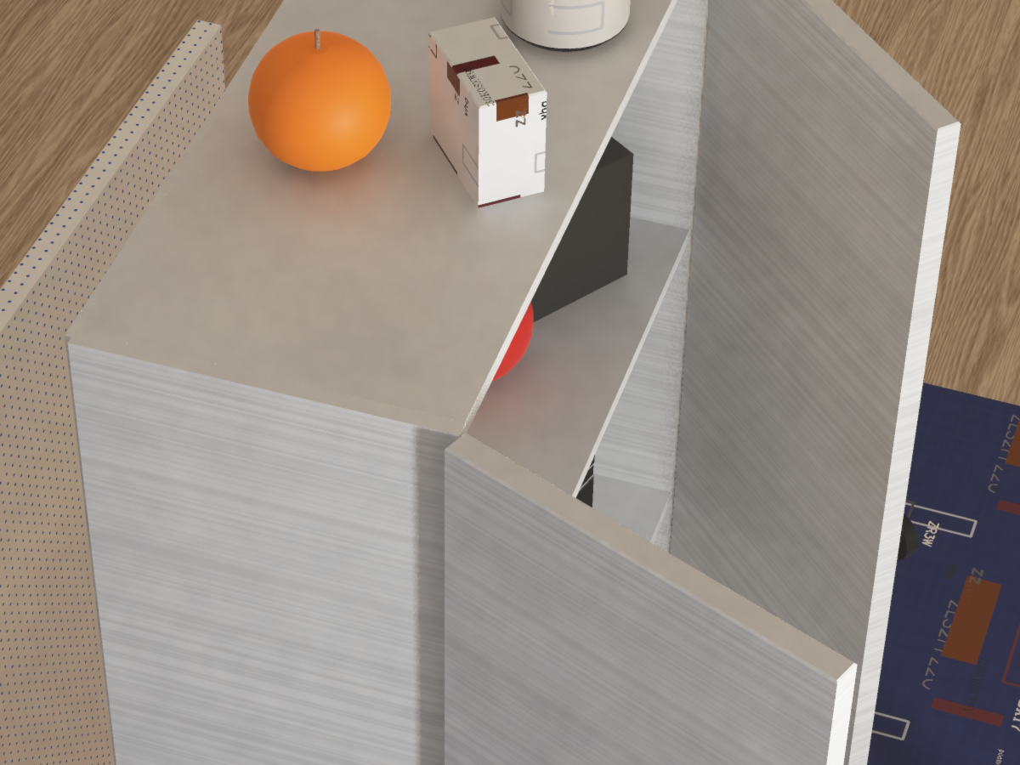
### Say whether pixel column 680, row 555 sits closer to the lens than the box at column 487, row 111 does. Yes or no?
no

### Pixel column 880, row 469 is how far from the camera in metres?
I'd say 1.64 meters.

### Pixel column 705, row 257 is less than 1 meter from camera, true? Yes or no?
no

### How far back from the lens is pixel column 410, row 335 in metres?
It's about 1.36 meters away.

